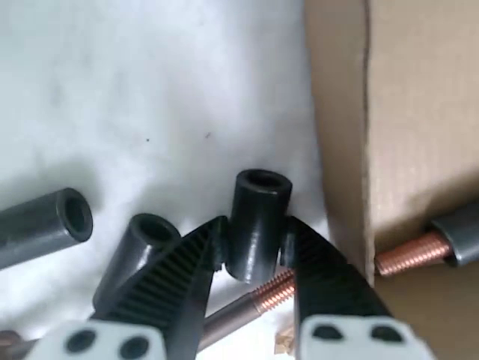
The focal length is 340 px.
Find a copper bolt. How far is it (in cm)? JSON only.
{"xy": [271, 289], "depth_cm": 13.7}
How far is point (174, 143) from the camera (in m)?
0.117
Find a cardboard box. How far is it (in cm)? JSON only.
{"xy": [338, 143], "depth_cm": 10.3}
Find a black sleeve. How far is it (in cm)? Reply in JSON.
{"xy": [256, 217], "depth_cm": 11.7}
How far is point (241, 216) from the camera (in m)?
0.119
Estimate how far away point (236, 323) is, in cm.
13.8
